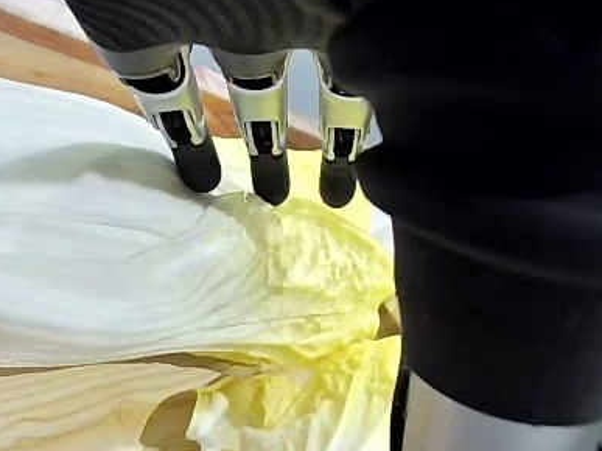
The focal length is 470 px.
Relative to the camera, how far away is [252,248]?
19.6 centimetres

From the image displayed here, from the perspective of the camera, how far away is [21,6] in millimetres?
177

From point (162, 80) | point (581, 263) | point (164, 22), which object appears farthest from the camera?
point (162, 80)

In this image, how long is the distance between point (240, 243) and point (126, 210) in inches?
1.71

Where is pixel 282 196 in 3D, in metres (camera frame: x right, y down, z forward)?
(-0.007, -0.012, 0.206)

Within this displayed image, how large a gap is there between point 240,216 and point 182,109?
0.184ft

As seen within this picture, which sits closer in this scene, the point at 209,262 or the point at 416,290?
the point at 416,290

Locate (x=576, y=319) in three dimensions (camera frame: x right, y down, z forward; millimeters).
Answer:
(34, 12, 54)

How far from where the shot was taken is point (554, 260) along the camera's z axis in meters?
0.05

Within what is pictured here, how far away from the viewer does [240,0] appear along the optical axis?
86mm

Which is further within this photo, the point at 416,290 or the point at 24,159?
the point at 24,159

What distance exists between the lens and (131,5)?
9.4cm

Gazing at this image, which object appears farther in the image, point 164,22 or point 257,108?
point 257,108

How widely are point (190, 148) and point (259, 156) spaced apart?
0.082ft

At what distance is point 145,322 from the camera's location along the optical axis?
159mm

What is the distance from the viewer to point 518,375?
0.194 feet

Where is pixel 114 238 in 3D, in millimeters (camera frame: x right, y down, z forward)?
(-60, 5, 163)

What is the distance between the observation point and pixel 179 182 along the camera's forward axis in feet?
0.61

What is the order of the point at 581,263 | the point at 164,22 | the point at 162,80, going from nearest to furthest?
the point at 581,263 → the point at 164,22 → the point at 162,80

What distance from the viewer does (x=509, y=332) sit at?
5.8 cm

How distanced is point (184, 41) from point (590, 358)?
0.312 ft

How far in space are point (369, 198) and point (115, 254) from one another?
0.392 feet

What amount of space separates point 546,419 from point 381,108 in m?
0.05
